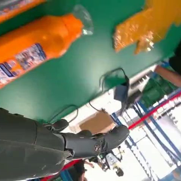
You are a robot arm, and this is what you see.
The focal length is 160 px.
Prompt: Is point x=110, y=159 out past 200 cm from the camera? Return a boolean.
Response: true

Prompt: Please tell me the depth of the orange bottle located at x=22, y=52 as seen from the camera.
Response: Roughly 30.1 cm from the viewpoint.

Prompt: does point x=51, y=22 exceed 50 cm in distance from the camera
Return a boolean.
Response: false

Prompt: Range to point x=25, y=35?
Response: It's roughly 29.6 cm from the lens.

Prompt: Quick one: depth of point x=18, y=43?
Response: Maybe 29.4 cm.

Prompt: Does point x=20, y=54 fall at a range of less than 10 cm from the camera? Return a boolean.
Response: false

